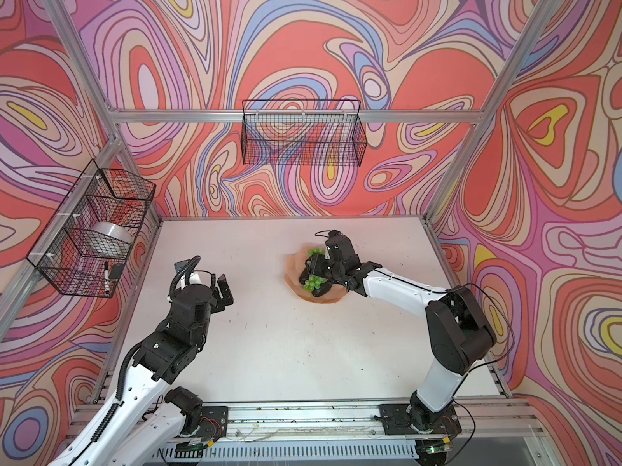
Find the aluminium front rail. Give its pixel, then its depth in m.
(492, 418), 0.770 m
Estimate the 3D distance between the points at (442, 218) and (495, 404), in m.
0.69
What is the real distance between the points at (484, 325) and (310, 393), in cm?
48.8
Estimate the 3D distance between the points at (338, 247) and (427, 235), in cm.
66.9
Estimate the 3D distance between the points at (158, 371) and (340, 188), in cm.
95.1
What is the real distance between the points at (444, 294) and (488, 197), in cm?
59.7
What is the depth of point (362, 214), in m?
1.28
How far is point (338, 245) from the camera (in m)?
0.72
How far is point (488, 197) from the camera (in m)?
0.92
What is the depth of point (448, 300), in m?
0.53
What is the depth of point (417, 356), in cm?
86.6
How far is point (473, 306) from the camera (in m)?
0.51
